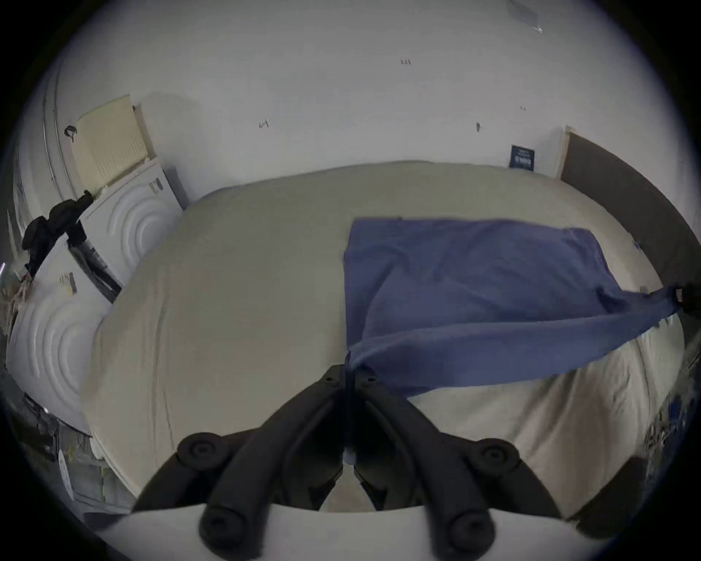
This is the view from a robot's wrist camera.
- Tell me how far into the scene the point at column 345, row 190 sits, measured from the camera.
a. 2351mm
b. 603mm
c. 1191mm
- b
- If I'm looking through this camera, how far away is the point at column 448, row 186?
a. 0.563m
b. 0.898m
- a
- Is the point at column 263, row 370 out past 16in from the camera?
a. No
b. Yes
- a
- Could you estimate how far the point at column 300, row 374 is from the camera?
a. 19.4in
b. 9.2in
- b
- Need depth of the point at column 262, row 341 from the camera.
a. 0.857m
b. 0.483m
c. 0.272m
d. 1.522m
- c
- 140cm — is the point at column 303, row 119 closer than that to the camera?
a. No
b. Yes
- b
